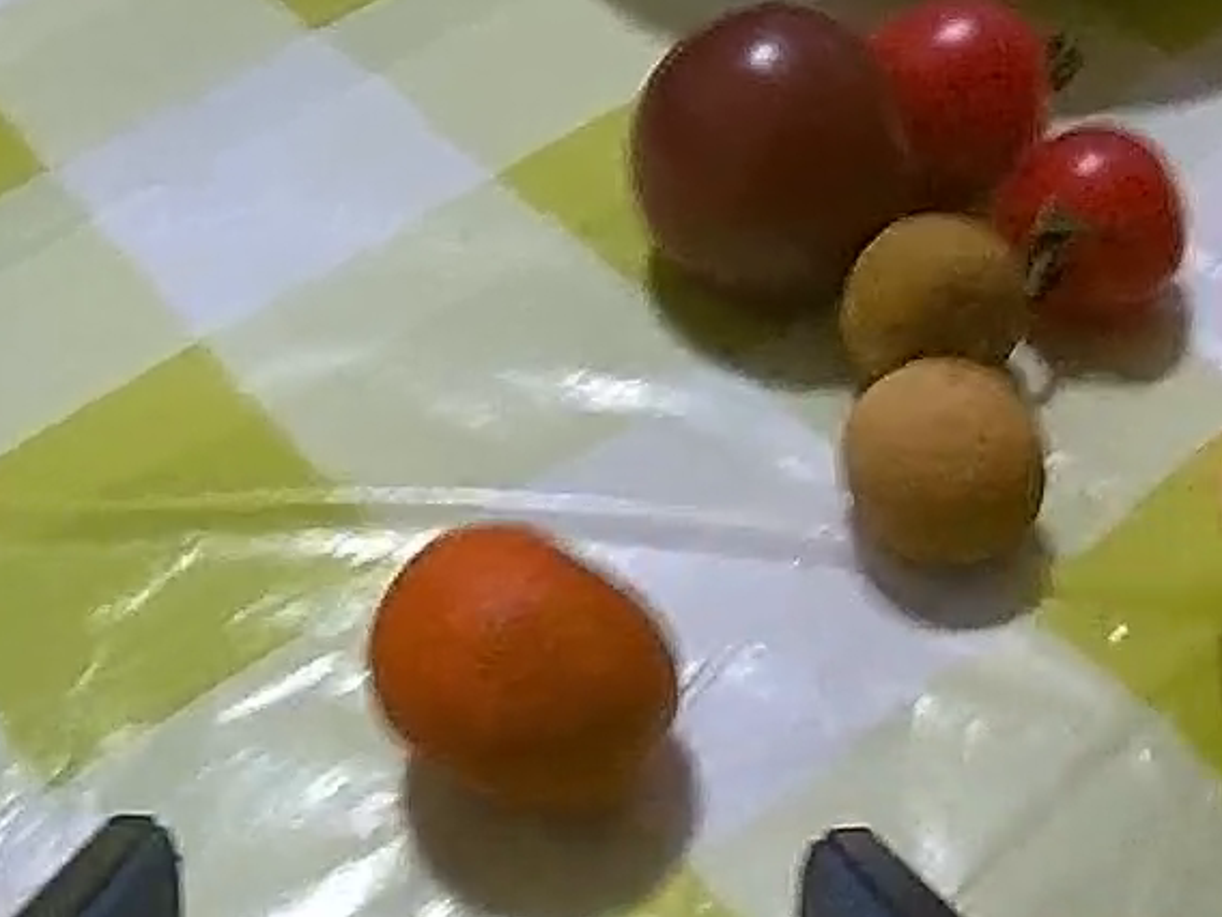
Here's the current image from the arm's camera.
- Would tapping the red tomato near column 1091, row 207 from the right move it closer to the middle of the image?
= yes
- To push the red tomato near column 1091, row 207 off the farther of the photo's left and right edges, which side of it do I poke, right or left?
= right
